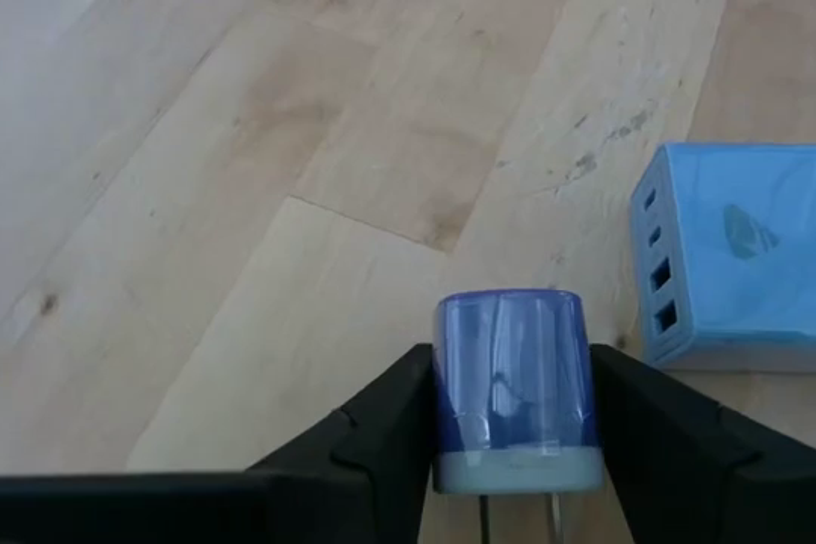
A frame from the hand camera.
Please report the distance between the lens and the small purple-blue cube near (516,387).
That's 8cm.
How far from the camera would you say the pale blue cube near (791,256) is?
9cm or so.
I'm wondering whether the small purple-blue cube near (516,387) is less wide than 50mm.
yes
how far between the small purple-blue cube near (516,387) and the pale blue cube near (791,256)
I get 6cm.
